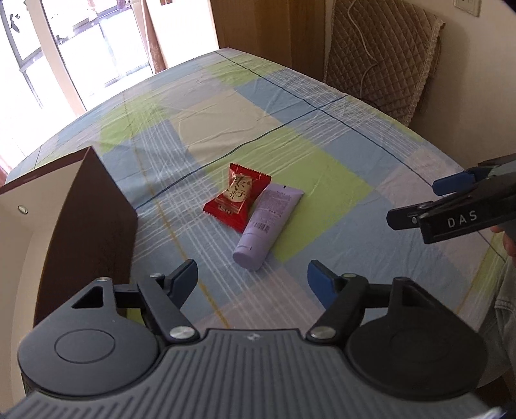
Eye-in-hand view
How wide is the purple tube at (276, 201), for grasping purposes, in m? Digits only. 0.033
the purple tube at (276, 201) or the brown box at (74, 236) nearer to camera brown box
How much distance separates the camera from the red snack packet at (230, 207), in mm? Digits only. 256
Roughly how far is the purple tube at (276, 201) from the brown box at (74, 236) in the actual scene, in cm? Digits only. 20.3
